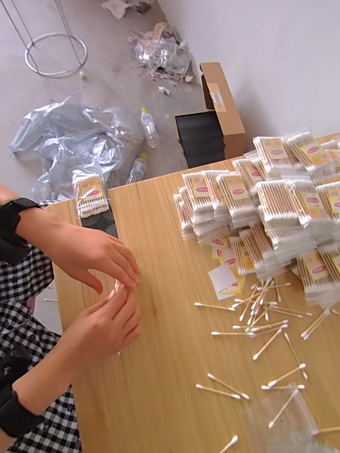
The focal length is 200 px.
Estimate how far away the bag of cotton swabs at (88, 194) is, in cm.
41.4
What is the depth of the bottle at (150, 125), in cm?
107.2
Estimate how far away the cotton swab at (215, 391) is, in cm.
32.9
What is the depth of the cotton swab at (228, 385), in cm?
33.0
